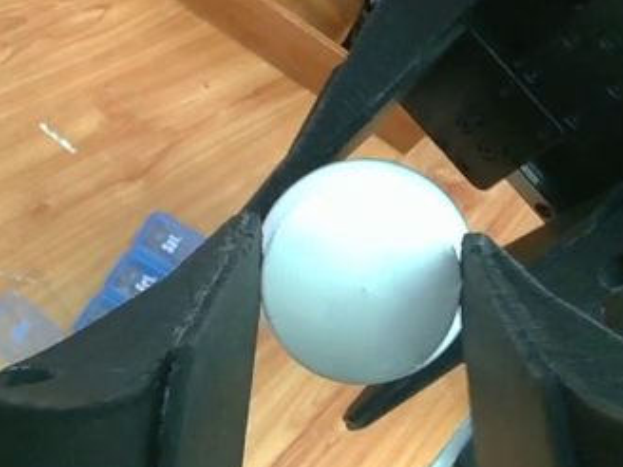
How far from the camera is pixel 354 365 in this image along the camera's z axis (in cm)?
14.6

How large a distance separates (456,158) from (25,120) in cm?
31.2

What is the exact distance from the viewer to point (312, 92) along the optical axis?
0.54m

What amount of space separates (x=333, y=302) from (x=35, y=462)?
9.4 centimetres

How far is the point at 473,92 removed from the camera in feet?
0.66

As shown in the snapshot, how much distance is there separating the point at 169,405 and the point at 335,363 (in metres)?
0.07

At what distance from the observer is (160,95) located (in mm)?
493

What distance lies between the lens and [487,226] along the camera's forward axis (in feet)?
1.84

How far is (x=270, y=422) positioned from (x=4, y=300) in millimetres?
158

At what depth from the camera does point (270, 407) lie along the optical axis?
0.44 metres

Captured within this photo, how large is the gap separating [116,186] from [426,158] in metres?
0.23

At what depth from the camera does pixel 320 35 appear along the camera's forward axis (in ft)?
1.66

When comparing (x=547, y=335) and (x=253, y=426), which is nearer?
(x=547, y=335)

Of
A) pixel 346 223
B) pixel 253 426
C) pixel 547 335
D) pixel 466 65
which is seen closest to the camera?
pixel 547 335

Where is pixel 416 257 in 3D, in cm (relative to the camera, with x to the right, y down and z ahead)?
(2.0, 0.4, 14.2)

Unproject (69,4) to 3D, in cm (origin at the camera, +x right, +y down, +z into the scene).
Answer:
(-16.1, -15.3, 49.4)

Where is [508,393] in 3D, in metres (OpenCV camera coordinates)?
(0.026, 0.021, 0.098)

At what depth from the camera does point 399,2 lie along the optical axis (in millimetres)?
164

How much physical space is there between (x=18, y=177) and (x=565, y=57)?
0.35 metres

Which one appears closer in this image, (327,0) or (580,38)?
(580,38)

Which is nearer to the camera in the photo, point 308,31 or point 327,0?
point 308,31

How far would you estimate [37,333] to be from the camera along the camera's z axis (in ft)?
1.24

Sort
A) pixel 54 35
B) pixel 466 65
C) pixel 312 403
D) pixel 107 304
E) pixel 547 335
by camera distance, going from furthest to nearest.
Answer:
pixel 54 35, pixel 312 403, pixel 107 304, pixel 466 65, pixel 547 335
